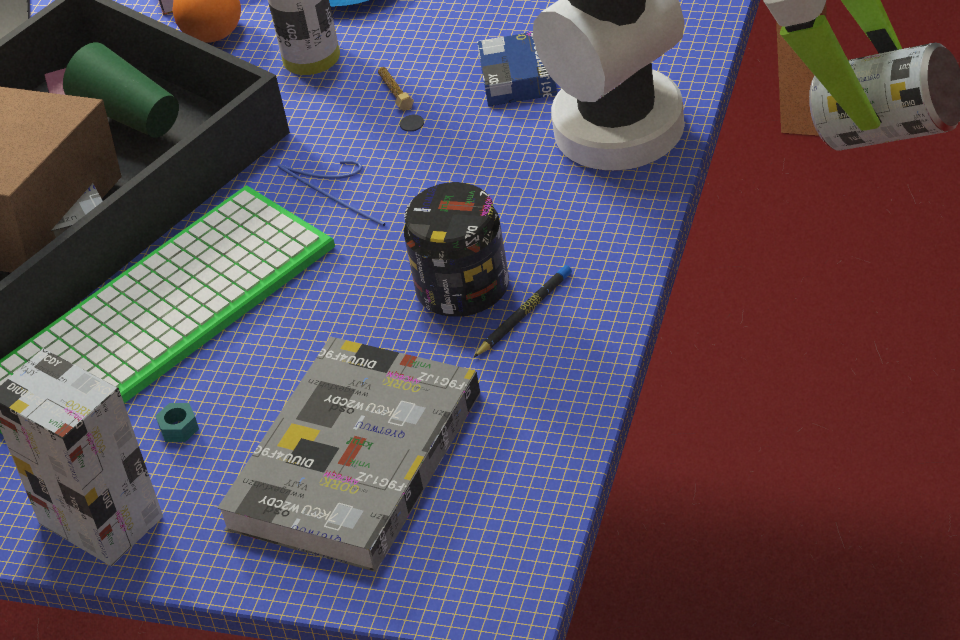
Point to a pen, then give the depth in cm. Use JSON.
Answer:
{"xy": [524, 309], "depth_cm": 203.2}

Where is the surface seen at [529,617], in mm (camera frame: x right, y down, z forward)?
(40, 239, 1790)

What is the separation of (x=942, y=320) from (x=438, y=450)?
1.523 meters

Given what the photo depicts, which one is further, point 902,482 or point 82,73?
point 902,482

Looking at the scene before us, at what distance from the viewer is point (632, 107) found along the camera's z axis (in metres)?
2.146

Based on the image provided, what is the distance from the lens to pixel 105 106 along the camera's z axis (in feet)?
7.406

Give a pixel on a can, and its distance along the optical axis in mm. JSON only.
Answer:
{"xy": [896, 97], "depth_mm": 1816}

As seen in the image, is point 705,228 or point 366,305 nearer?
point 366,305

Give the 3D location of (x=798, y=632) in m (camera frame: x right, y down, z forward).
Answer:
(0.413, 0.405, 2.888)

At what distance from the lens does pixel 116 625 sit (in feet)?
9.984

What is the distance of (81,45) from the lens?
240.7 centimetres

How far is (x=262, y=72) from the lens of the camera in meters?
2.228

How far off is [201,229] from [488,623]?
0.567m

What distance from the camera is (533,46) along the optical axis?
7.480ft

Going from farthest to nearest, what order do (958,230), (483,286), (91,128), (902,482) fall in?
1. (958,230)
2. (902,482)
3. (91,128)
4. (483,286)

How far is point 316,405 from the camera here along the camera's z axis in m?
1.950

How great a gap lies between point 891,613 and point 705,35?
3.103ft

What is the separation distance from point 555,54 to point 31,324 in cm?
55.6

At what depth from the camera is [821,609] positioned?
2.910m
